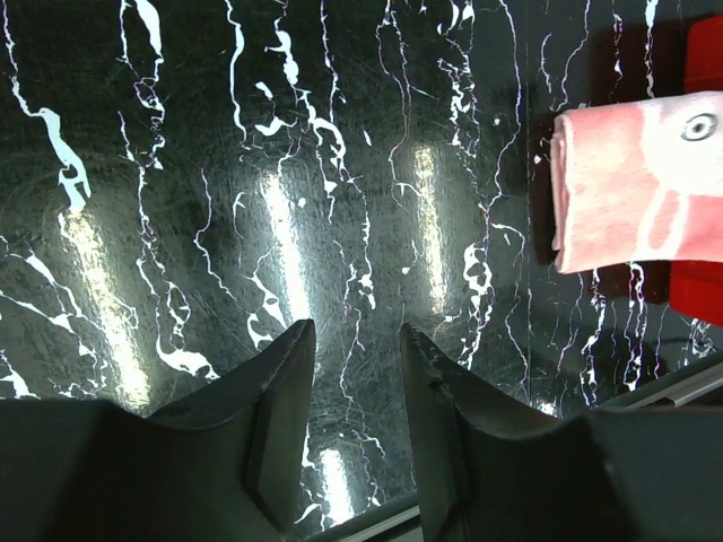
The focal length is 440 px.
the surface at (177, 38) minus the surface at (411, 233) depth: -3 in.
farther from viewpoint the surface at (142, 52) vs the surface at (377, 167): The surface at (377, 167).
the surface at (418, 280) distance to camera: 13 in.
